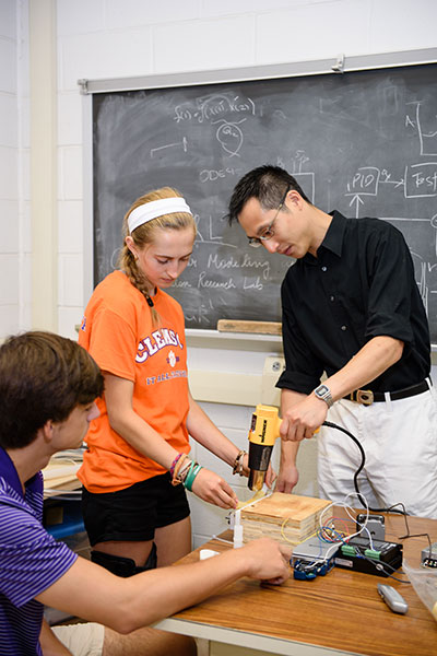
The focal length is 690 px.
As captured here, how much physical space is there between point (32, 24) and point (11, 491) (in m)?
2.71

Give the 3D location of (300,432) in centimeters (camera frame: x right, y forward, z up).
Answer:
(22, 186, -28)

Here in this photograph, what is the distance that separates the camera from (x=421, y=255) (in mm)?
2695

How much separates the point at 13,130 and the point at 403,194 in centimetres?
189

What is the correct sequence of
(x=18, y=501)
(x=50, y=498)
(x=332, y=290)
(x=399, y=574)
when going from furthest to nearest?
(x=50, y=498), (x=332, y=290), (x=399, y=574), (x=18, y=501)

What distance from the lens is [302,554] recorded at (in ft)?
5.09

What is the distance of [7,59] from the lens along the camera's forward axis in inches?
130

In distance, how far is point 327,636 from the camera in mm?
1228

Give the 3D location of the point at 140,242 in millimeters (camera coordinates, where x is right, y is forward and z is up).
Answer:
(-225, 1991, 248)

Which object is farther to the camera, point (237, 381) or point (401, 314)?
point (237, 381)

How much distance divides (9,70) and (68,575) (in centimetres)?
277

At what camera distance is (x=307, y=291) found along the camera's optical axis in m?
2.29

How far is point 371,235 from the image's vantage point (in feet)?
7.14

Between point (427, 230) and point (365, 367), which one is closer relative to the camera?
point (365, 367)

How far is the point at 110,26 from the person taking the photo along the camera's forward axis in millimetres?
3158

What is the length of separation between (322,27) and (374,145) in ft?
1.70

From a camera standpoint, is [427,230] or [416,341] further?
[427,230]

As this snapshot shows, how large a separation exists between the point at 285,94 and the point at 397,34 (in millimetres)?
484

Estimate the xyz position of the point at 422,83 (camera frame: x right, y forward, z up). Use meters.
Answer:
(0.77, 2.62, 0.93)

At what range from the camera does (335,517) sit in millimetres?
1838

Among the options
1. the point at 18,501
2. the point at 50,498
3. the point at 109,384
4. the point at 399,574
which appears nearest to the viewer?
the point at 18,501

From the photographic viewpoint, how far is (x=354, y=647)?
1.19m

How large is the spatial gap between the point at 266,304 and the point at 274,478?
1037mm
